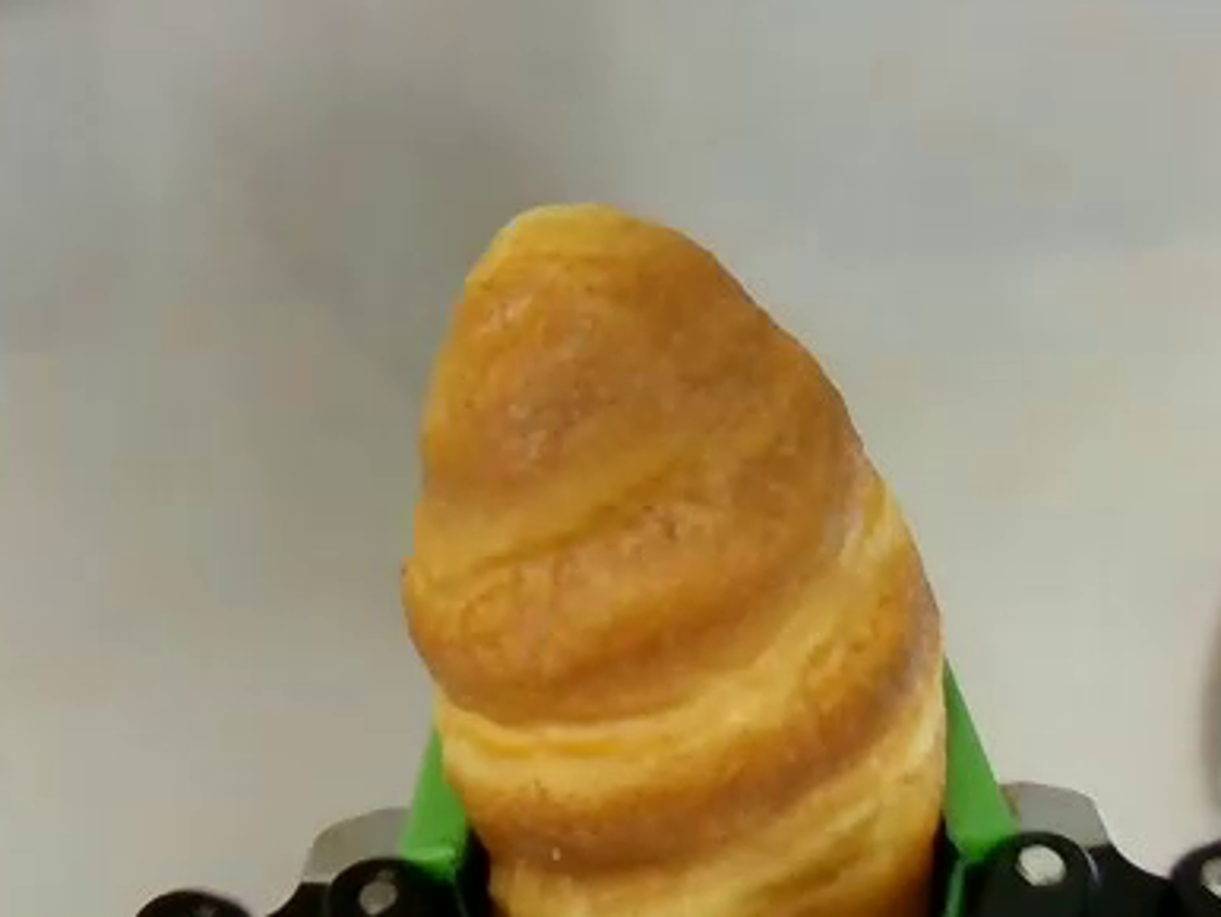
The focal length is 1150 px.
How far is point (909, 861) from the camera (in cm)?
10.9
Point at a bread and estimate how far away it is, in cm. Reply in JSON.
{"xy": [675, 624], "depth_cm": 9.9}
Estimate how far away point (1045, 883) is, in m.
0.096
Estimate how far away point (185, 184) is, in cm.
20.3
